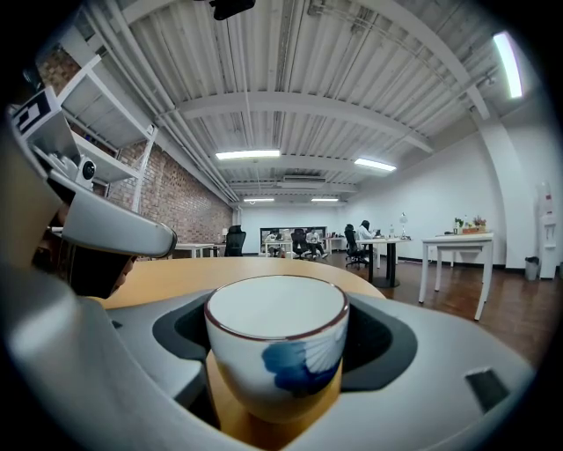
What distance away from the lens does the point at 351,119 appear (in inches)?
61.91

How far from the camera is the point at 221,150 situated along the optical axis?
2585mm

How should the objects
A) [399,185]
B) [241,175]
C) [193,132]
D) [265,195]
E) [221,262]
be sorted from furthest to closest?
[265,195] > [241,175] > [399,185] > [193,132] > [221,262]

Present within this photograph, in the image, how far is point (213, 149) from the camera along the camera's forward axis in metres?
2.512

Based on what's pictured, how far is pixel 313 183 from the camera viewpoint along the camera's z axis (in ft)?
12.635

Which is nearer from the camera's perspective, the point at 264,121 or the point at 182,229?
the point at 264,121

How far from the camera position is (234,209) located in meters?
4.753

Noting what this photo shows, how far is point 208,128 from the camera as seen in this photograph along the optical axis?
1903 millimetres

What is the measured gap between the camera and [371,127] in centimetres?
165.2

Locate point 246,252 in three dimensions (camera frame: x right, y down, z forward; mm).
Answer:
(-1228, 953, 4557)

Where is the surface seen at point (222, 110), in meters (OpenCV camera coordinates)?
(-0.803, -1.554, 1.377)

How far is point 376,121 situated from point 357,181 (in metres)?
3.015

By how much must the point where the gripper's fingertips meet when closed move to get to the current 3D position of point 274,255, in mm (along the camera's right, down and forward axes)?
(-212, 927, 4217)

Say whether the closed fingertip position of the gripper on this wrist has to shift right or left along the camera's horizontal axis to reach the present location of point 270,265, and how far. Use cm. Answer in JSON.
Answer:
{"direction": "left", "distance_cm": 4.7}

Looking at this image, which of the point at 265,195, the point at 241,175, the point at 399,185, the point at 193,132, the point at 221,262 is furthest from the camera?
the point at 265,195

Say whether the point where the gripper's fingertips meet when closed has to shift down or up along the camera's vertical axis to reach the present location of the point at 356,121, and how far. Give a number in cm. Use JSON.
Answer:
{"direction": "up", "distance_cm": 167.4}

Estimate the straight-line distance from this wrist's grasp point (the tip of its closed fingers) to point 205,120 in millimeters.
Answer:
2745

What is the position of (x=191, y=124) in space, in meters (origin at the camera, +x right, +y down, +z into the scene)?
(-1.573, -1.758, 1.721)

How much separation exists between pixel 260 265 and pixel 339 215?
15.488ft

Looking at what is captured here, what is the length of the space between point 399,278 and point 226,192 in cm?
489.9

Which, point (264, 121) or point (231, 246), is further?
point (231, 246)

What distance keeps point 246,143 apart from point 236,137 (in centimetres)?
25.4

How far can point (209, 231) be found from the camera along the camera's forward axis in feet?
11.450

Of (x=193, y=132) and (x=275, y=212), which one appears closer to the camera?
(x=193, y=132)

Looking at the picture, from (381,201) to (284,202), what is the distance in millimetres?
3105

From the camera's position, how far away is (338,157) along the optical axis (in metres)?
2.985

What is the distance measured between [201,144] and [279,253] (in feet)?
12.080
